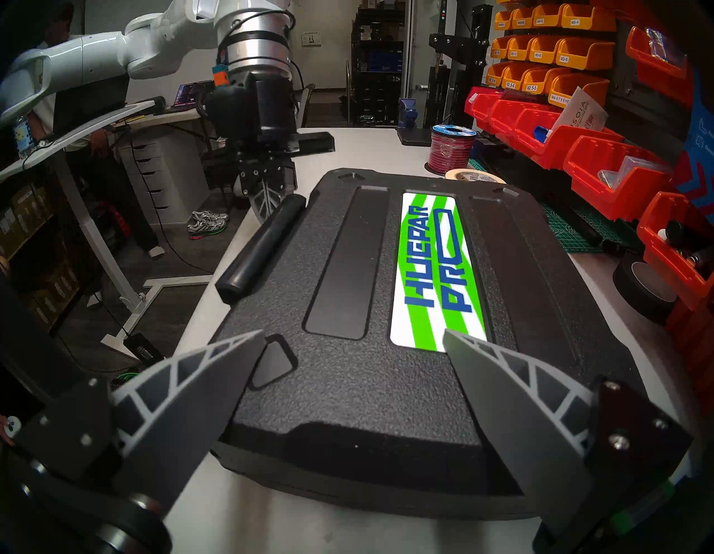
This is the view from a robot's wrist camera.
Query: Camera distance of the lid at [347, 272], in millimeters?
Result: approximately 145 mm
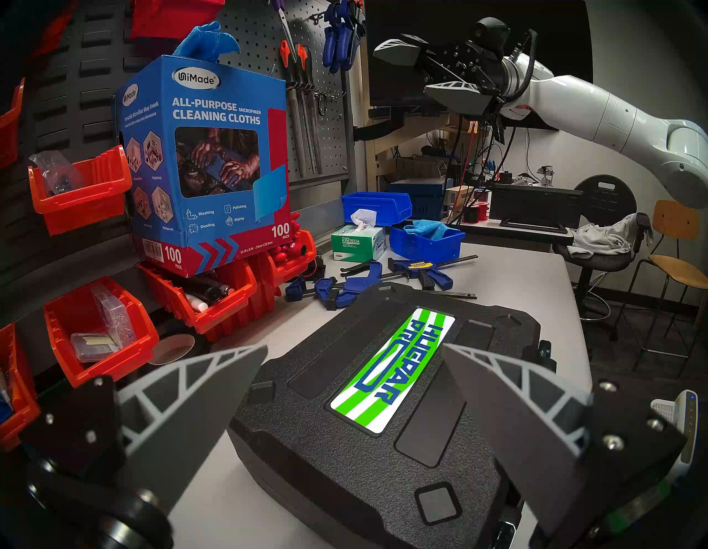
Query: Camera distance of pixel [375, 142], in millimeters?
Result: approximately 1050 mm
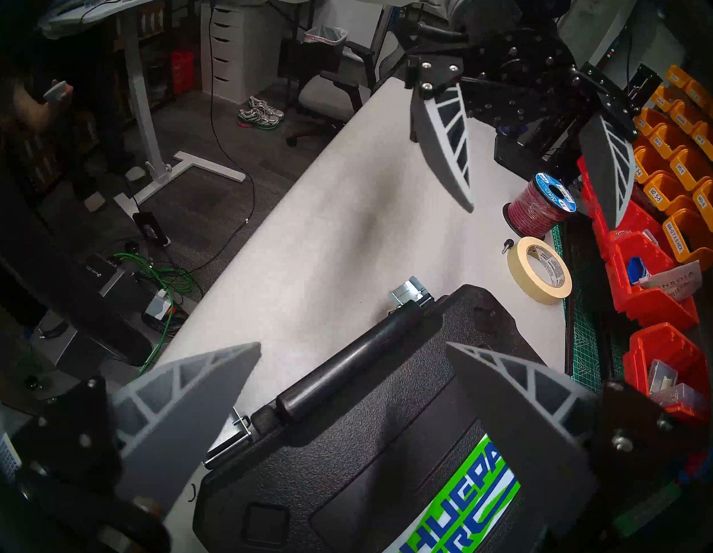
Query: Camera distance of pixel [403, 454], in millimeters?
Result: approximately 145 mm
